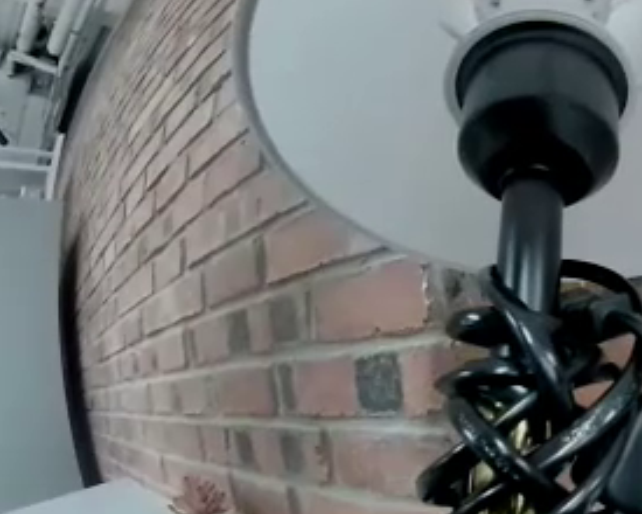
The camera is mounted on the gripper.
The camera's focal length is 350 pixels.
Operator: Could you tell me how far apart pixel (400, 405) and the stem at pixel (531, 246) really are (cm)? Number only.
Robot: 17.0
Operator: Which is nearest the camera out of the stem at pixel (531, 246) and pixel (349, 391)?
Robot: stem at pixel (531, 246)
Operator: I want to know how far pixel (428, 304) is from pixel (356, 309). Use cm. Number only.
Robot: 6.2
